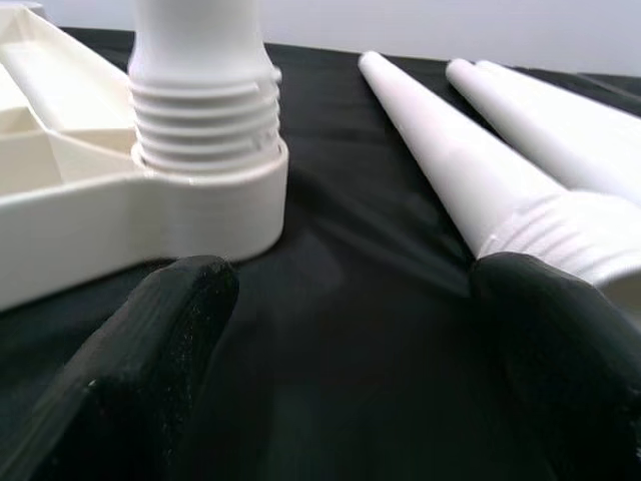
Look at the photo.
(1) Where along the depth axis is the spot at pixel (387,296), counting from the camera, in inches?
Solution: 5.6
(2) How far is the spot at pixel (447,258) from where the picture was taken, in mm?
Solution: 161
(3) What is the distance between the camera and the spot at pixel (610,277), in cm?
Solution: 8.6
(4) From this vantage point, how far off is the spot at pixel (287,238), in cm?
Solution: 16.8
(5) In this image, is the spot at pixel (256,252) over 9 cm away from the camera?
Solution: Yes
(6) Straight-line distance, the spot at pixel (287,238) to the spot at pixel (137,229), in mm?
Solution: 58
